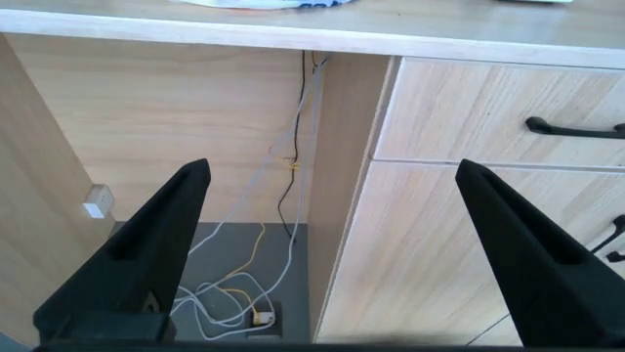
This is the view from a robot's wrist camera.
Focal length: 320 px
1. Please compare the surface at 591,41 and the surface at 440,169 and say which is nearer to the camera.
the surface at 591,41
2. Is the surface at 579,179 set back farther from the camera than the surface at 444,306? Return a boolean.
false
3. Find the distance between the surface at 175,112 and the camera. Report lengths in cm.
90.4 cm
